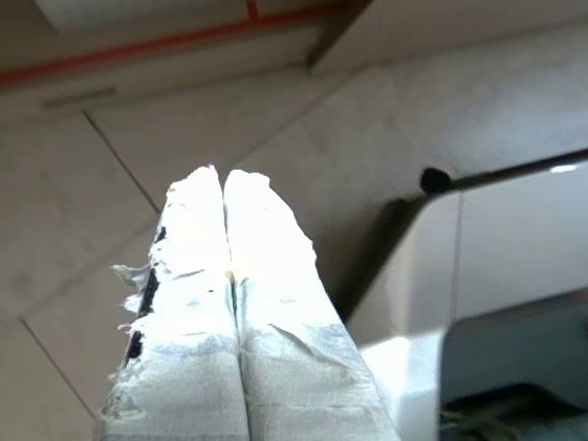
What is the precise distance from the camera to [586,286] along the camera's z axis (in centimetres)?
53.4

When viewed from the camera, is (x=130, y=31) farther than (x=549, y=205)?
Yes

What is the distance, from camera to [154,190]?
723 millimetres

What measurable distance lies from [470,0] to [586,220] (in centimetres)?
19.1

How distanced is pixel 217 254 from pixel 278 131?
659 millimetres

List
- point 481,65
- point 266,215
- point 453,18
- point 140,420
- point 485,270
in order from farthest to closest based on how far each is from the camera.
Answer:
point 481,65
point 453,18
point 485,270
point 266,215
point 140,420

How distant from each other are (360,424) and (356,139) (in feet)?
2.297

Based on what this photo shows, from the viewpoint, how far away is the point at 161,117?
0.727 m

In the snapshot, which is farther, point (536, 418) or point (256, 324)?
point (536, 418)

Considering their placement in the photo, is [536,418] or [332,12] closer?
[536,418]

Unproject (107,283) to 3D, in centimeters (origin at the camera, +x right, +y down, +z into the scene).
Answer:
(-19.9, 6.7, 70.7)

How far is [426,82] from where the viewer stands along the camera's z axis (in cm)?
78.7

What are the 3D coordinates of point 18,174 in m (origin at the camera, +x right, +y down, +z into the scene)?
(-0.292, -0.050, 0.691)

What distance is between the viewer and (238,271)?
9.8cm

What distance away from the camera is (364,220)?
76.3 cm

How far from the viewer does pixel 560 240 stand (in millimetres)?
533

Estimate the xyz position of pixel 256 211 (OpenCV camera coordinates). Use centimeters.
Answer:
(-0.6, -0.1, 11.0)

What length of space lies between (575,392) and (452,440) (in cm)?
9.4

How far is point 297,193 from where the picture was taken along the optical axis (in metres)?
0.753

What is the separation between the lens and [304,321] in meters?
0.090

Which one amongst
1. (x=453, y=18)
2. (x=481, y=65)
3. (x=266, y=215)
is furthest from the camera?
(x=481, y=65)

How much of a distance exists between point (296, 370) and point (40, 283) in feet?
2.177

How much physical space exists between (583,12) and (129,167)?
48.3 cm
